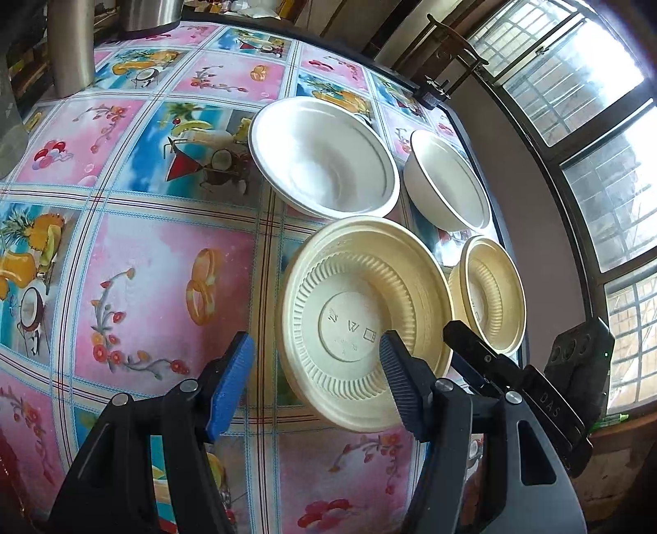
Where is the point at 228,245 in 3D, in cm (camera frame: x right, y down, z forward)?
(-6.3, -1.7, 17.5)

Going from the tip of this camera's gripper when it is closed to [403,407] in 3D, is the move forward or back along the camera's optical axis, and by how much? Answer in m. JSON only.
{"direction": "back", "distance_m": 0.050}

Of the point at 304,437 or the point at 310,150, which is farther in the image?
the point at 310,150

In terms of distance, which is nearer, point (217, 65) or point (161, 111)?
point (161, 111)

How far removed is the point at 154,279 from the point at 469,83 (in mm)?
1760

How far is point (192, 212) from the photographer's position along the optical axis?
0.171 metres

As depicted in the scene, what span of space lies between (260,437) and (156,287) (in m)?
0.122

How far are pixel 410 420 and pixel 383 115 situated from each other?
1.322 ft

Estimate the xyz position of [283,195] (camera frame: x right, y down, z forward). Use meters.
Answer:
(-0.020, -0.046, 0.154)

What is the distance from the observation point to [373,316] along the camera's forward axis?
20.5 centimetres

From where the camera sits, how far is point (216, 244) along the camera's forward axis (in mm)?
172

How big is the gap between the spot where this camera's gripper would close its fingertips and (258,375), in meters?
0.058

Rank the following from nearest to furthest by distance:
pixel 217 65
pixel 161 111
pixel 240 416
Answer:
pixel 240 416
pixel 161 111
pixel 217 65

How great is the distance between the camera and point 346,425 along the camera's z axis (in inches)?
4.79

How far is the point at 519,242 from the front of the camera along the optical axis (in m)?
0.918

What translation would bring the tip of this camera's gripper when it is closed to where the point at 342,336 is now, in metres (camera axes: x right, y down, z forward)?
(0.021, 0.016, 0.058)

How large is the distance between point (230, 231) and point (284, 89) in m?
0.217

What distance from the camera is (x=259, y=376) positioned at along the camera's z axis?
6.12 inches

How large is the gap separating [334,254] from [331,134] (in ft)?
0.407

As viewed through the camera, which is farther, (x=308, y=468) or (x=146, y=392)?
(x=308, y=468)

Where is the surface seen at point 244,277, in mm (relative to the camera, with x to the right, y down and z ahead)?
(-50, 6, 173)

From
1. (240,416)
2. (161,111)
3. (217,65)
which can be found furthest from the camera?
(217,65)

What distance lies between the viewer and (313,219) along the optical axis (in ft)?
0.692

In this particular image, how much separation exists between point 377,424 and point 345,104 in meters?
0.369

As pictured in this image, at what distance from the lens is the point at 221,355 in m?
0.150

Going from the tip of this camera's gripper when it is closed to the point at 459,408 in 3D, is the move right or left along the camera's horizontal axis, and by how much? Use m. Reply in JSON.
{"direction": "right", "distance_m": 0.044}

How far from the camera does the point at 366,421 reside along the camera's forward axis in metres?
0.131
